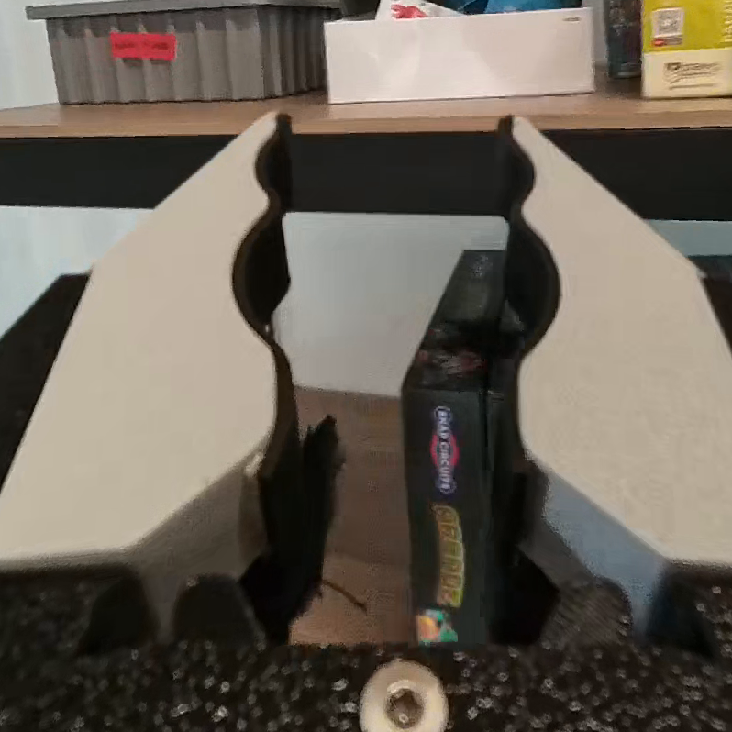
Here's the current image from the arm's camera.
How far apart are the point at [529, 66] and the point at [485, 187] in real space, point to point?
16.5 centimetres.
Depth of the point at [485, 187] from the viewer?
44.0 centimetres.
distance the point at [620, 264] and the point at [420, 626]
63.3 centimetres.
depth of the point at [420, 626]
68.8 centimetres.
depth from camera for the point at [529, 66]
53.5 centimetres.
